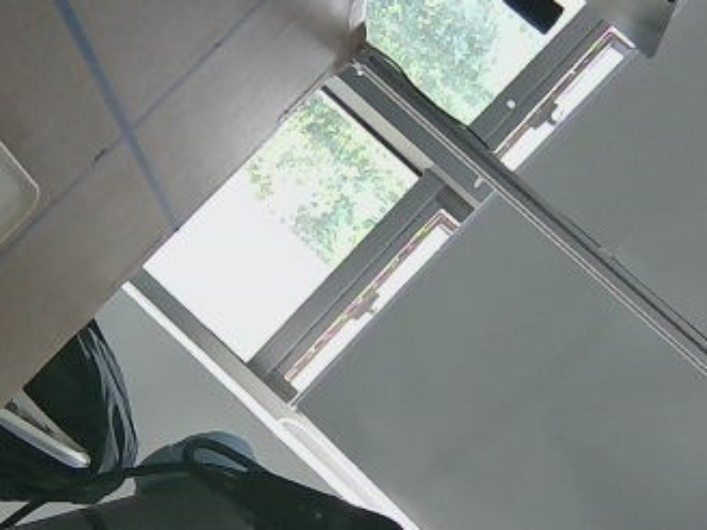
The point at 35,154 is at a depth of 37.8 in.
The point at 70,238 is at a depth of 46.2 in.
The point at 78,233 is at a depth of 46.7 in.
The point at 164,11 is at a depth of 37.9 in.
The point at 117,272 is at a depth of 54.9 in.
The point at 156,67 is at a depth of 40.7 in.
